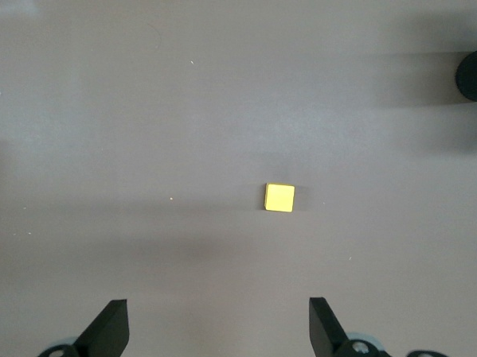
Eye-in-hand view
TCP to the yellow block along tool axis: 16.5 inches.
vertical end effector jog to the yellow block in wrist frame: Up 0.3 inches.
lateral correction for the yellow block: Right.
